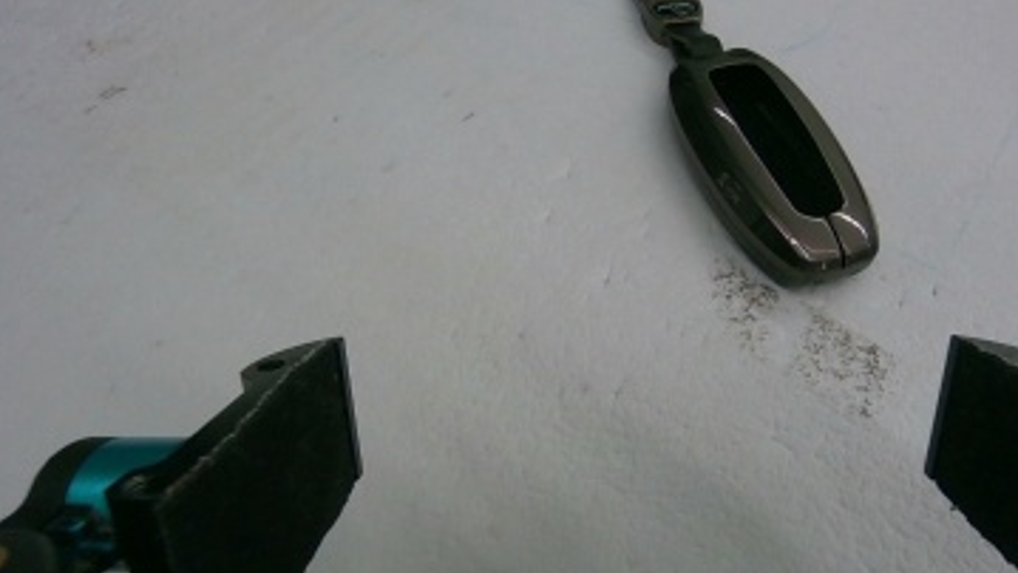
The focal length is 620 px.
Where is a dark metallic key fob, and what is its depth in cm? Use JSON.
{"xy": [772, 168], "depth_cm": 16.5}
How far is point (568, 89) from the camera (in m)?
0.21
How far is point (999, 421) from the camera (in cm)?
7.7
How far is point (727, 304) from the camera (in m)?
0.16
